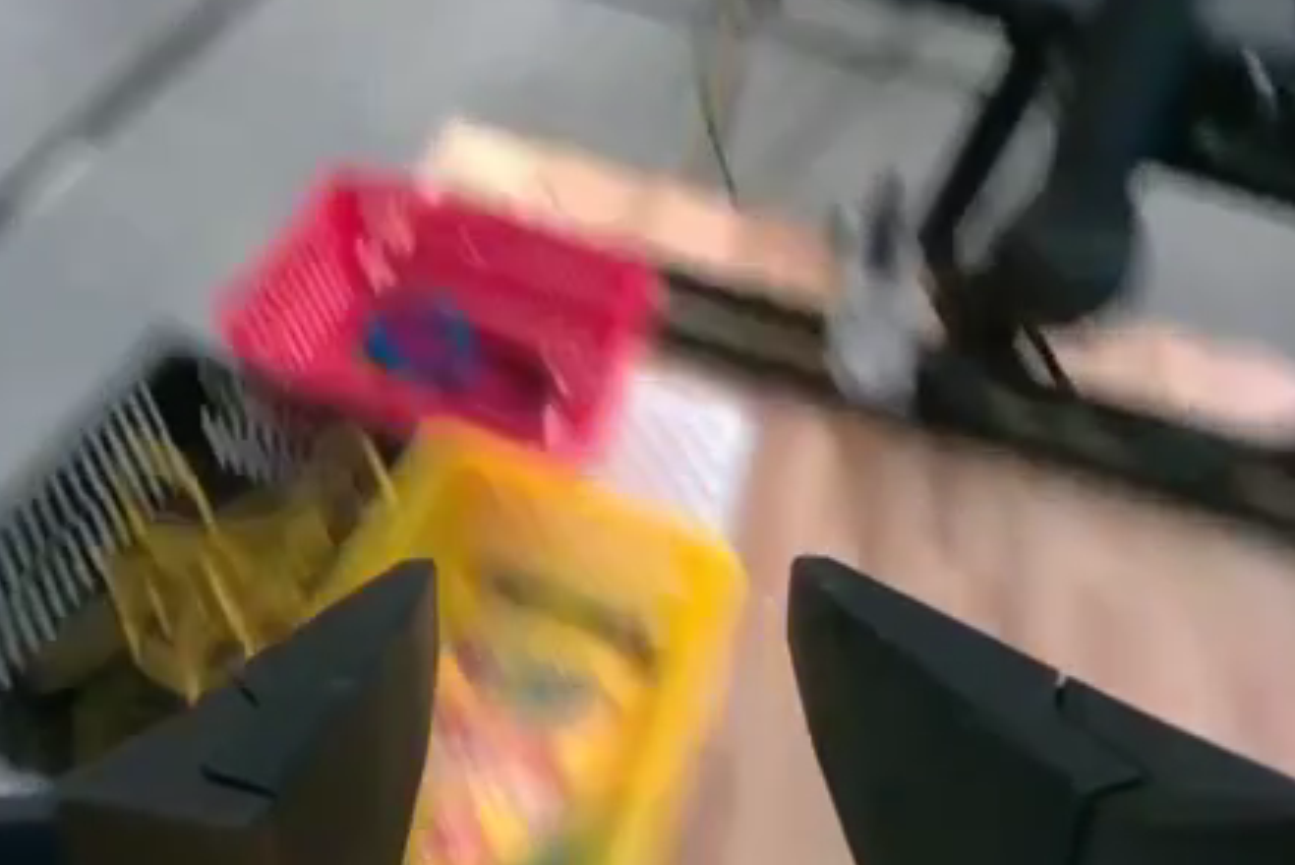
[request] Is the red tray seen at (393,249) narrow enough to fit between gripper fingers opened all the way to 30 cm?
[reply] yep
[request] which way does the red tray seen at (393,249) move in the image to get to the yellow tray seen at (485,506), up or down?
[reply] down
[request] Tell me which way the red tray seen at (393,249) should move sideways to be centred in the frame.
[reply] right
